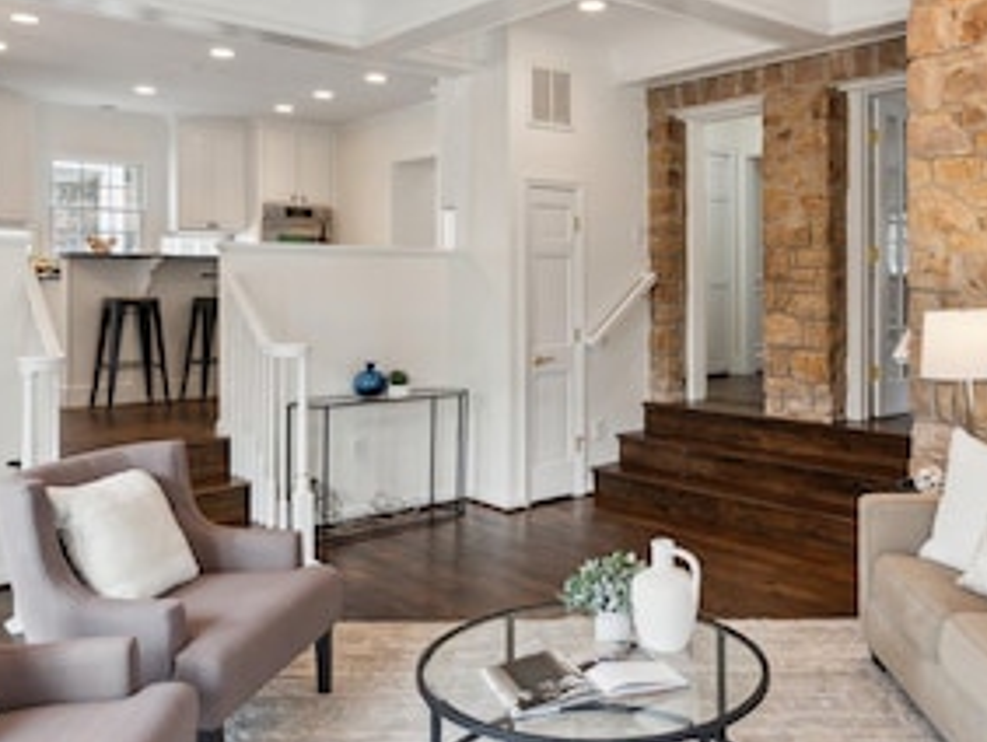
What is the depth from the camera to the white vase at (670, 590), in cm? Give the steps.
Edges: (671, 538), (658, 656)
True size parallel to the image plane ≈ 29.4 cm
Size in pixels = √((671 − 658)² + (656 − 538)²) = 119 px
Focal length ≈ 970 px
Distance = focal length × true size ÷ size in pixels = 970 × 29.4 ÷ 119 = 239.6 cm
